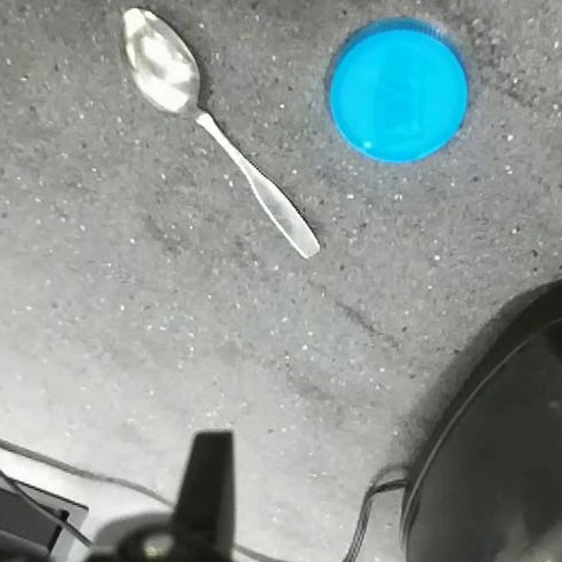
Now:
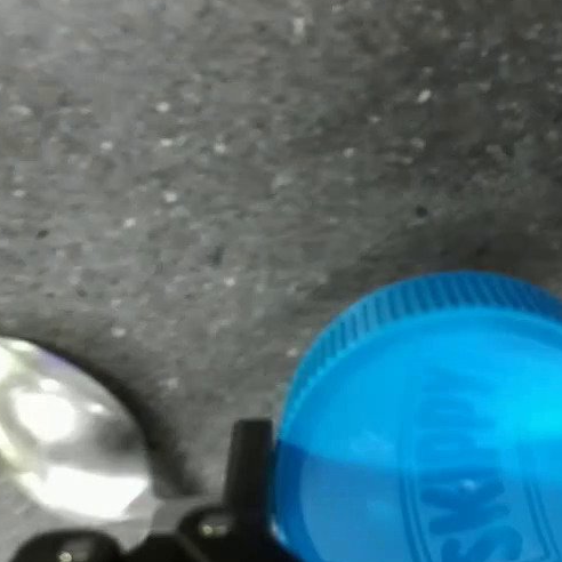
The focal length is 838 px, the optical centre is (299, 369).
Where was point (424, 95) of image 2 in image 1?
out of view
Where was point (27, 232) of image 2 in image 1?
out of view
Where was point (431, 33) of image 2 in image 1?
out of view
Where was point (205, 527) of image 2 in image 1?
on the gripper
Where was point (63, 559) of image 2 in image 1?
on the gripper
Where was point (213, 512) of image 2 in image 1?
on the gripper
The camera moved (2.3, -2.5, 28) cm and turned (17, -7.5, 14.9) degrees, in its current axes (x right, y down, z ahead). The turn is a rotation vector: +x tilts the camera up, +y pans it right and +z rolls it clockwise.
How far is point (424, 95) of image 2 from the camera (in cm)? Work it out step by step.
Match in image 1: out of view, so can't triangulate
Depth by eye ~ 17.3 cm
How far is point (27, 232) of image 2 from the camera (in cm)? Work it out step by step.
Match in image 1: out of view, so can't triangulate
Depth by eye ~ 18.9 cm
